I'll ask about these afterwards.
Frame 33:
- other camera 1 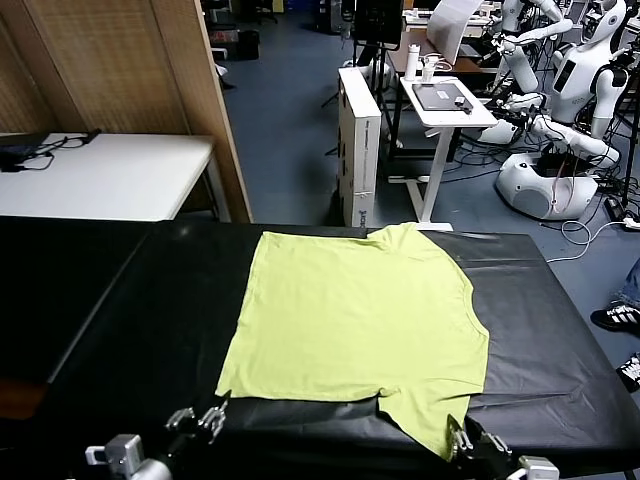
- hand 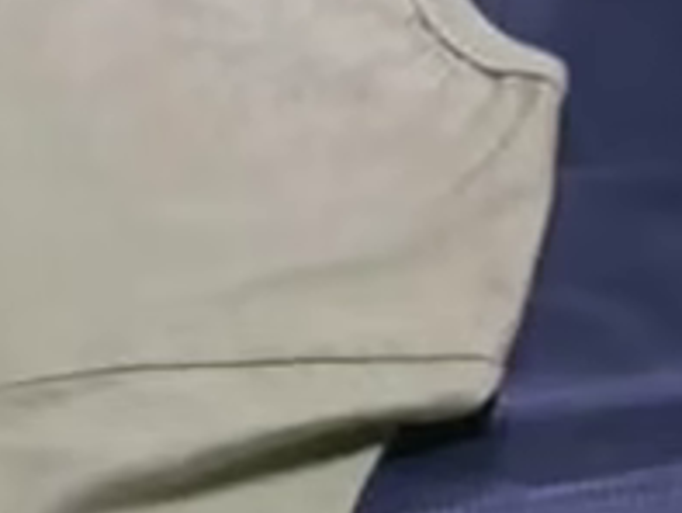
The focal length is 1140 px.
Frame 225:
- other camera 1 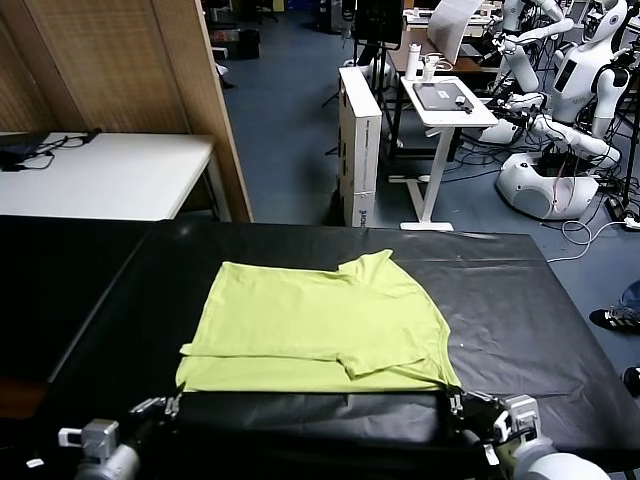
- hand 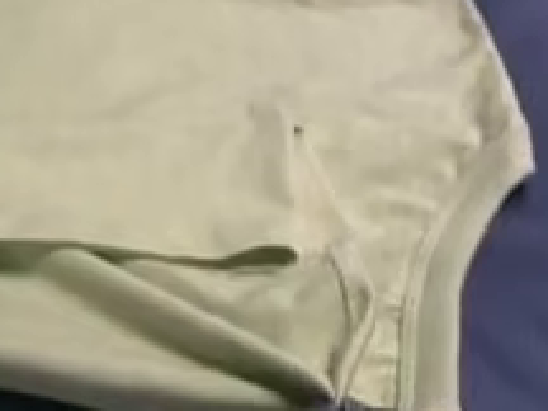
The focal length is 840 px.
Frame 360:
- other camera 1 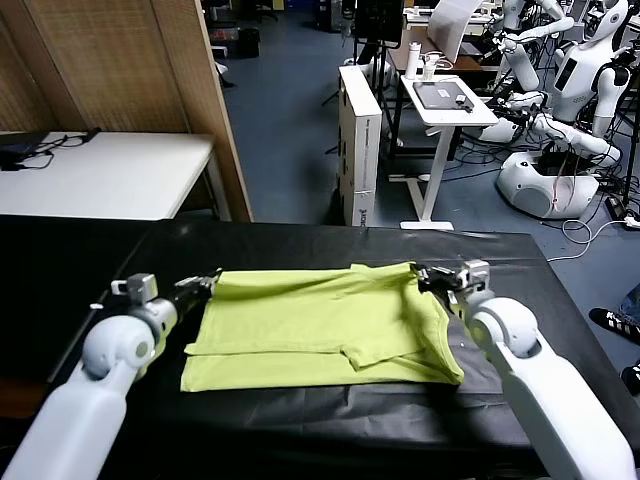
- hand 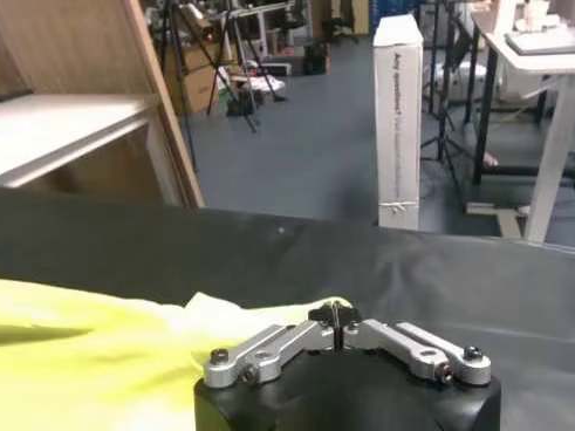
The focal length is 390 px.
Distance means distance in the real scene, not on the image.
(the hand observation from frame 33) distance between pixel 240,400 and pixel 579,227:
10.7 cm
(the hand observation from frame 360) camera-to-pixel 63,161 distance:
90.6 cm
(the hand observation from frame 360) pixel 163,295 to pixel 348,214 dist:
163.8 cm
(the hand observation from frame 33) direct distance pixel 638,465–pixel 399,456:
5.0 cm
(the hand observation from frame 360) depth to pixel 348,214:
194.8 cm
